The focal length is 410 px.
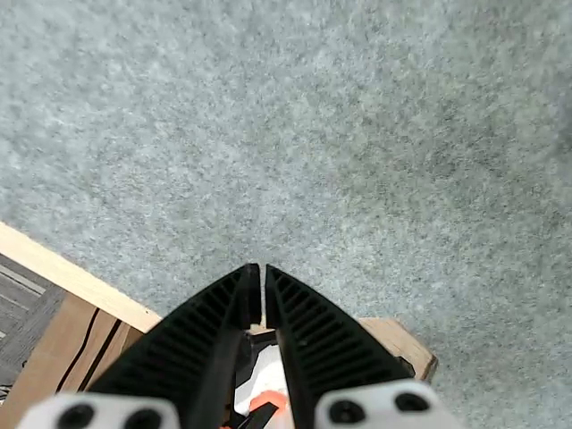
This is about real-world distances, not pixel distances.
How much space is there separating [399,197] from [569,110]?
79mm

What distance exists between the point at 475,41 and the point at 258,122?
9.1 centimetres

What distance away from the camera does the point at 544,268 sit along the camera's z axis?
220 millimetres

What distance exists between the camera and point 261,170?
7.24 inches

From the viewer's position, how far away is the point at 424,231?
203mm

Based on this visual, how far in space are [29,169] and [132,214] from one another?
4.7cm

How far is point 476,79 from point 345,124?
0.181 ft

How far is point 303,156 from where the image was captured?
0.181 meters

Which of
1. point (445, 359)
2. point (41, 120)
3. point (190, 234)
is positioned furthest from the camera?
point (445, 359)

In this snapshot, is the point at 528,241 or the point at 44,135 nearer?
the point at 44,135

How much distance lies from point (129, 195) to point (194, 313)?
102mm

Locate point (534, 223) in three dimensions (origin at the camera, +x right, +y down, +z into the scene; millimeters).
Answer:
(130, 7, 204)

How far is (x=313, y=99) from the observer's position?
16.9 cm

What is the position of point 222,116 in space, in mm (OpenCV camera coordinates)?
(-22, -39, 171)

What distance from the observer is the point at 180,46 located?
0.514 ft

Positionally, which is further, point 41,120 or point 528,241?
point 528,241

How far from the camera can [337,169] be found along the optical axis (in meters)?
0.185

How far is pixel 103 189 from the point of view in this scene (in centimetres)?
18.7

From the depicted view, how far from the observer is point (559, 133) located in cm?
18.0

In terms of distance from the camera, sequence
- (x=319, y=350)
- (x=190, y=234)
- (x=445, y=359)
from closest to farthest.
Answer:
(x=319, y=350), (x=190, y=234), (x=445, y=359)

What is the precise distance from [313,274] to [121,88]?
0.127 metres

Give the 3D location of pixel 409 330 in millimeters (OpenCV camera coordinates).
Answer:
(78, 70, 239)
